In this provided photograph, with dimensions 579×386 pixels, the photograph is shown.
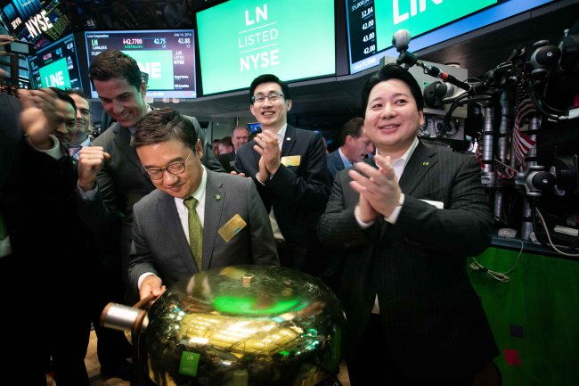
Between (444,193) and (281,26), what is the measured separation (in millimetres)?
3444

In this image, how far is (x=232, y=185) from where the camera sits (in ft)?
5.16

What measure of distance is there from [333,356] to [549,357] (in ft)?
5.74

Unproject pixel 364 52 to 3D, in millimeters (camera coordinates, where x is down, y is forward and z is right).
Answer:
(-1542, 3494, 825)

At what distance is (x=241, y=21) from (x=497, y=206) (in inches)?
150

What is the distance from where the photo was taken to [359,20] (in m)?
3.50

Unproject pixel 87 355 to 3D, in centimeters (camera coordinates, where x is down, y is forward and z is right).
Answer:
(150, 296, -187)

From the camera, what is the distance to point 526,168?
1801mm

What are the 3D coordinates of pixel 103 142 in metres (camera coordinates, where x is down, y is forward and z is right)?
(-0.32, 2.04, -1.19)

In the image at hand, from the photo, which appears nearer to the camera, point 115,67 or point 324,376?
point 324,376

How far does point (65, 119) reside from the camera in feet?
6.34

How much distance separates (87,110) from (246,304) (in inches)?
118

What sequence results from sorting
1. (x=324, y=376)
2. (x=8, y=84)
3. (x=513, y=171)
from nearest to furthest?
1. (x=324, y=376)
2. (x=8, y=84)
3. (x=513, y=171)

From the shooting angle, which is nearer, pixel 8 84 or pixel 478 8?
pixel 8 84

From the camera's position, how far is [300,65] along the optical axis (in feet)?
13.0

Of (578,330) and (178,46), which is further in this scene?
(178,46)

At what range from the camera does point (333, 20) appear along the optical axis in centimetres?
372

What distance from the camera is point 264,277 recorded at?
2.60 feet

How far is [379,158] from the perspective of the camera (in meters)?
0.97

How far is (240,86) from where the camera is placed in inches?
177

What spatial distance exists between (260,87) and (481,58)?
6.66 ft

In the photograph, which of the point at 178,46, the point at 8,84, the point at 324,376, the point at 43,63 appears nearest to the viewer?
the point at 324,376

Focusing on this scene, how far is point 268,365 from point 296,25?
405 centimetres
